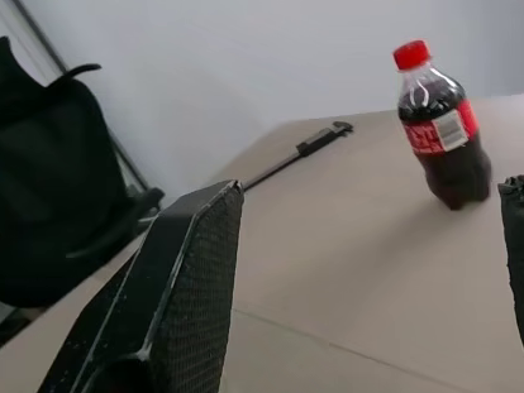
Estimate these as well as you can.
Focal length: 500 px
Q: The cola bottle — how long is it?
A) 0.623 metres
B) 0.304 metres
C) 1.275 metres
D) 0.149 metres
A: D
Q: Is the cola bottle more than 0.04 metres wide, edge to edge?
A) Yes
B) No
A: A
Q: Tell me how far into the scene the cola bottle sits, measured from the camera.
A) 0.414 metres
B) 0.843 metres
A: A
